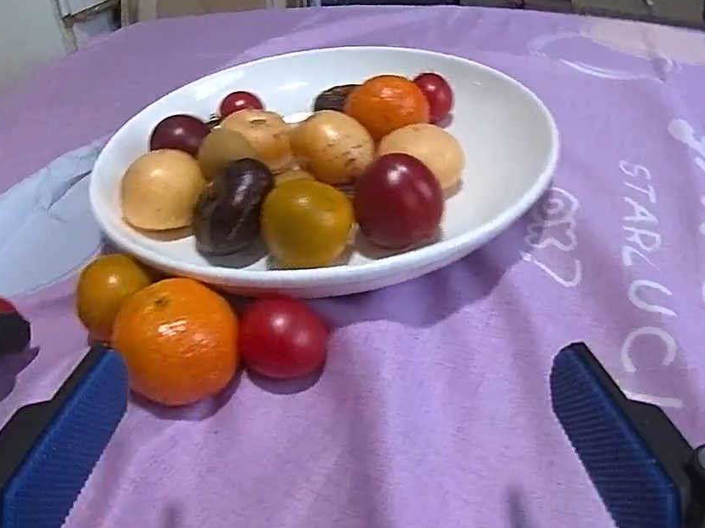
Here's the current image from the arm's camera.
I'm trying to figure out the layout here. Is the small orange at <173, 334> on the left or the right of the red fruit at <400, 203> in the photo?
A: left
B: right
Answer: A
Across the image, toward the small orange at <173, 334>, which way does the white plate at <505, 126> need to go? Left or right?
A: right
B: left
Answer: B
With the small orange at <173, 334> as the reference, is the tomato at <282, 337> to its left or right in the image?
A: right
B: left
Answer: A
